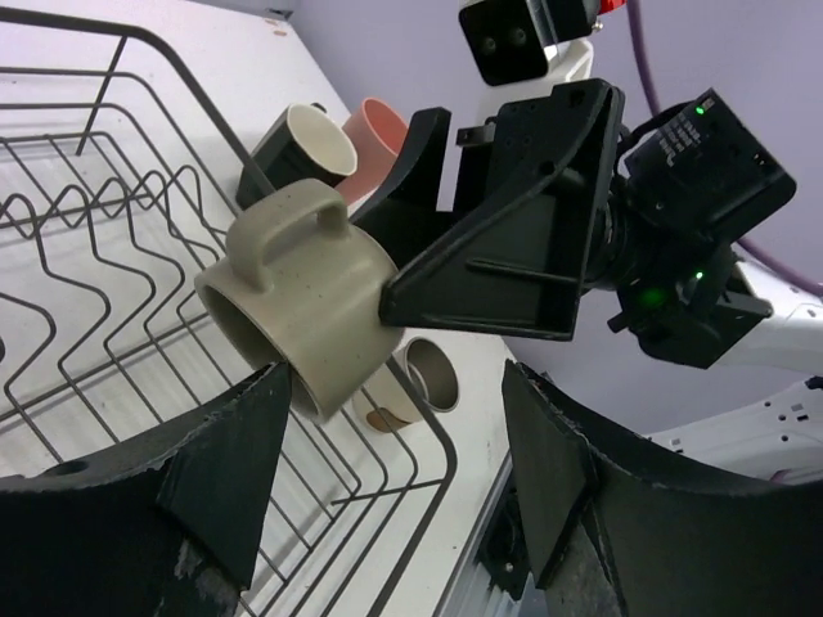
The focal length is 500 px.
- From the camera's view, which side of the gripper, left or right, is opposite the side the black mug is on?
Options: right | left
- right
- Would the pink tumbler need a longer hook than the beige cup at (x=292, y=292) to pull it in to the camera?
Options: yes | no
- yes
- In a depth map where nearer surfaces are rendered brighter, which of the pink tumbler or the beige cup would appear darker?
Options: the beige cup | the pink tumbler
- the pink tumbler
